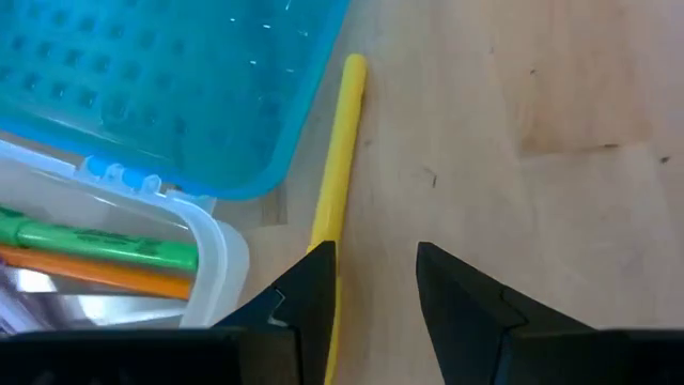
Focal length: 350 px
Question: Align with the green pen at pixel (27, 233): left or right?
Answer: left

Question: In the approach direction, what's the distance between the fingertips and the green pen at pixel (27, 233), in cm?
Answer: 1.3

